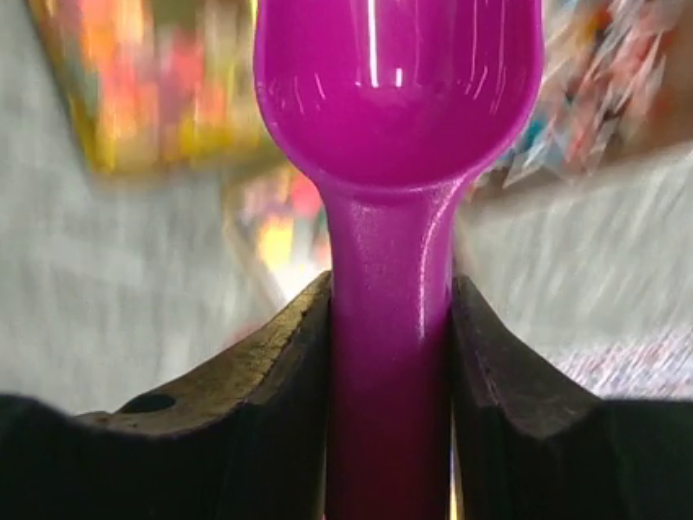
Which object lies further away from the lens, the scoop seen at <397, 17> or point <576, 193>? Answer: point <576, 193>
What's the z-distance of point <271, 160> from the camera in m? Roughly is fine. Answer: 0.37 meters
From the camera's point of view, is point <308, 356> more than 0.045 meters away? Answer: yes
Would you say point <450, 383> is behind point <44, 346>, depth-wise, from the camera's view? Answer: no
